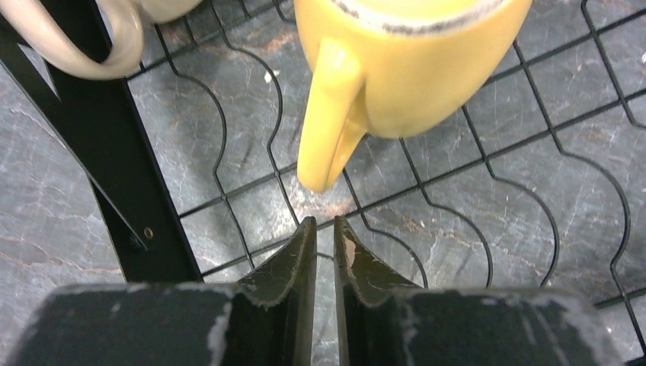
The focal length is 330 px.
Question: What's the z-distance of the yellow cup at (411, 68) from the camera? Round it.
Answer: Approx. 9cm.

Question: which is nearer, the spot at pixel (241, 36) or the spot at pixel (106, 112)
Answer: The spot at pixel (106, 112).

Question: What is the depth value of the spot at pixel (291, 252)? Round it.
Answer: Approx. 10cm.

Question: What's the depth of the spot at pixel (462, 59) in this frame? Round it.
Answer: Approx. 9cm.

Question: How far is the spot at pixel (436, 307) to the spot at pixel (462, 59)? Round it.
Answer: Approx. 8cm.

